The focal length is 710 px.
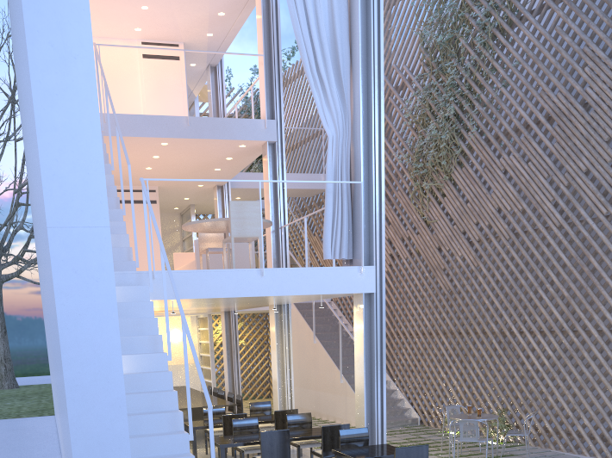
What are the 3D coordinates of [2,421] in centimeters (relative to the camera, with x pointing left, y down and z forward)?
(393, 233, 880)

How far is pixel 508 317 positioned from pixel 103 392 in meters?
4.49

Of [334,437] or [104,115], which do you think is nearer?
[334,437]

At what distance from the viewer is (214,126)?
6.44 meters

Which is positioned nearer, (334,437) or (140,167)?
(334,437)

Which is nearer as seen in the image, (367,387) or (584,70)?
(367,387)

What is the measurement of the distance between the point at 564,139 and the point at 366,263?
192 cm

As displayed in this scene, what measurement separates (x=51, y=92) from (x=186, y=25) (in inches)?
208

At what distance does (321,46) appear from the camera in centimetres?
492

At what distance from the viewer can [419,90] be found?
734cm

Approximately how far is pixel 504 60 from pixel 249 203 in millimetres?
2784

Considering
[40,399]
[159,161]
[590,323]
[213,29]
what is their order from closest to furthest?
[590,323]
[159,161]
[213,29]
[40,399]

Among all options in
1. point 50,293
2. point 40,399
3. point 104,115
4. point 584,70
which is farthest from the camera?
point 40,399

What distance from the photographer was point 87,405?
226cm

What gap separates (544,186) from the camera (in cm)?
591

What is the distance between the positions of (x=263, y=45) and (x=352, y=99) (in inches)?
77.7

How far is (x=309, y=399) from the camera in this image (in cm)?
802

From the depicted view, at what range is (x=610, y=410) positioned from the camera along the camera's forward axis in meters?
5.06

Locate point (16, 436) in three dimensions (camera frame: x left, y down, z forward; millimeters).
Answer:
(3133, 2113, 7325)

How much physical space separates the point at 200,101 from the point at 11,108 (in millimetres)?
7003

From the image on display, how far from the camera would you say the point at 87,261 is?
7.64 ft

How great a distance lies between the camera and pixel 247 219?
466 cm

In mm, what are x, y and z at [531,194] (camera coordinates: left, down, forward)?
(-1734, -221, 6022)
